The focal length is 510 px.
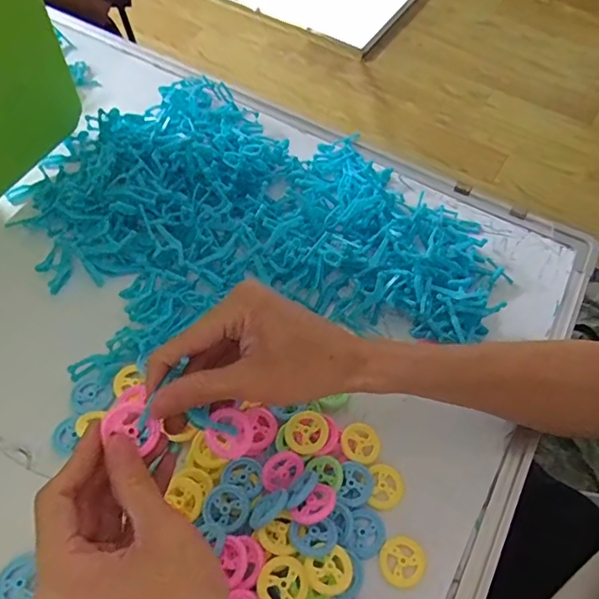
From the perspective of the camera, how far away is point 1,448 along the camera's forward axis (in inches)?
14.08

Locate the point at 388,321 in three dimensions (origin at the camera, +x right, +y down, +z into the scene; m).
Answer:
(0.076, 0.019, 0.427)

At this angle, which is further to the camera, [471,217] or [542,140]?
[542,140]

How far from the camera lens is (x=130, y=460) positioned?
0.259 metres

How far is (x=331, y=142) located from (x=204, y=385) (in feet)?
1.148

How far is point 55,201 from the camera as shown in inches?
18.07

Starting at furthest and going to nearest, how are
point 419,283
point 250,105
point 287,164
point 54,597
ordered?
point 250,105
point 287,164
point 419,283
point 54,597

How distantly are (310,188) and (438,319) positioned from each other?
0.571 feet

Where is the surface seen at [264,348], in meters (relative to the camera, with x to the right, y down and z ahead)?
(-0.019, 0.028, 0.284)

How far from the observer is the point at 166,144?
0.480 m

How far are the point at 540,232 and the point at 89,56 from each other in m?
0.545

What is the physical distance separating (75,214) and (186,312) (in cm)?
13.9

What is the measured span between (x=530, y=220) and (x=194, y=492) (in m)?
0.393

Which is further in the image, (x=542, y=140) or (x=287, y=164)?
(x=542, y=140)

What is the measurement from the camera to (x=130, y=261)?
0.443 meters

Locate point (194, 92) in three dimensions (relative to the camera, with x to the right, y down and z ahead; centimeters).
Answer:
(-10.9, -21.9, 55.6)

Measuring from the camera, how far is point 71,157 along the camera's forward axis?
1.703 ft

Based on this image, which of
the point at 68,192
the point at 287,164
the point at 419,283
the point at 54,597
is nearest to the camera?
the point at 54,597

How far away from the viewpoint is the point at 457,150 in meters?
1.283

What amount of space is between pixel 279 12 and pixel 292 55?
116.7 centimetres

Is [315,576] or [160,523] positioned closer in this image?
[160,523]

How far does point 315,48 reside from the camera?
1461 mm

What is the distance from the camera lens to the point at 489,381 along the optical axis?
32.2 centimetres
